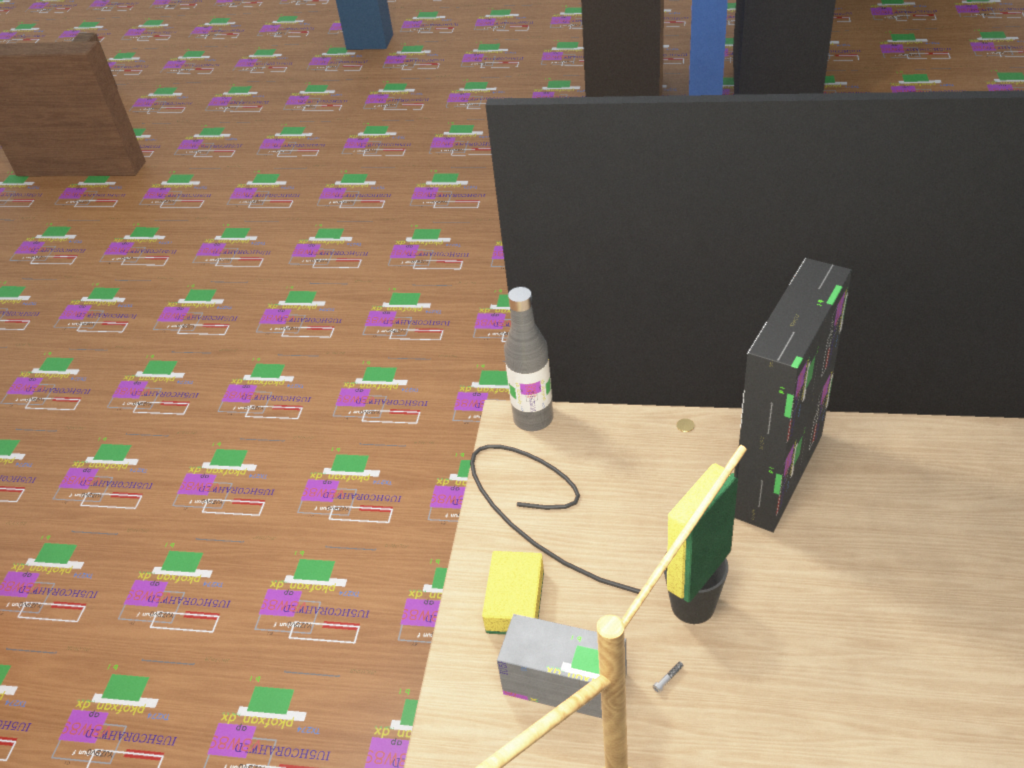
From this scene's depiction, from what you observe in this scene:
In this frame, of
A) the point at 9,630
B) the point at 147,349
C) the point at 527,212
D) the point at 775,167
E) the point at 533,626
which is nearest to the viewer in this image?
the point at 533,626

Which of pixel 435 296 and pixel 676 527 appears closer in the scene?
pixel 676 527

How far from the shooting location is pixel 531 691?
1.132 metres

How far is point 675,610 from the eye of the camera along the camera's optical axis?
3.934 feet

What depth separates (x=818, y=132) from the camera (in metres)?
1.452

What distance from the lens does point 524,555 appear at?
124.9 cm

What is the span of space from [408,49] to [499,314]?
1711 mm

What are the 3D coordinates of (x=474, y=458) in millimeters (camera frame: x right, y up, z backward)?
(-53, -105, -1419)

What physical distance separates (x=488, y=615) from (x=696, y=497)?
441mm

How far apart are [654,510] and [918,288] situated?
2.088ft

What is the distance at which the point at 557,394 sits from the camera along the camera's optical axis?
1.903 m

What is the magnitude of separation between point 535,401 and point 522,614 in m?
0.335

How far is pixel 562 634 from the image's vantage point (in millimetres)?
1122

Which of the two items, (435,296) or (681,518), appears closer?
(681,518)

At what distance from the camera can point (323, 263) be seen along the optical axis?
118.05 inches

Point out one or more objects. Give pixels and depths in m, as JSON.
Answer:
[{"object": "bottle", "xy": [527, 366], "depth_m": 1.364}]

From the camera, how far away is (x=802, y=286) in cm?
118.0

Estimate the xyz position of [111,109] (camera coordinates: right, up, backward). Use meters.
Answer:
(-1.319, 0.904, -3.302)
